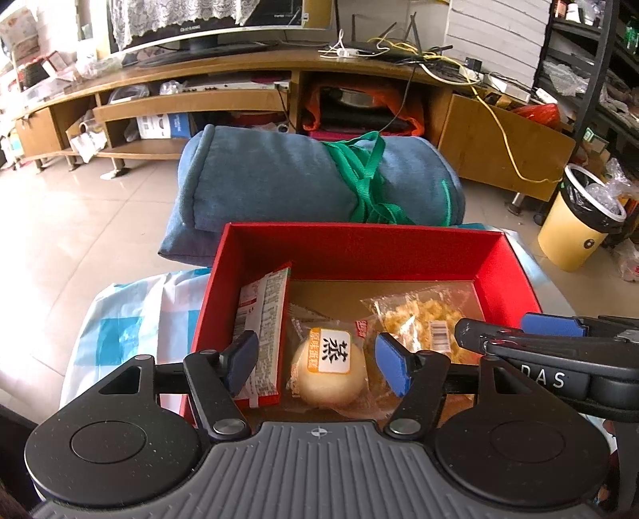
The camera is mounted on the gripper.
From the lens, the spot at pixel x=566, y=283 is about 27 inches away.
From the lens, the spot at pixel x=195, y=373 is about 3 inches away.
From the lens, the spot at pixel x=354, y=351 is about 8 inches away.
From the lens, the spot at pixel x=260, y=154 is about 12 inches away.
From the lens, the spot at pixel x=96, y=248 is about 27 inches away.
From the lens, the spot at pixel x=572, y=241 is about 25 inches away.
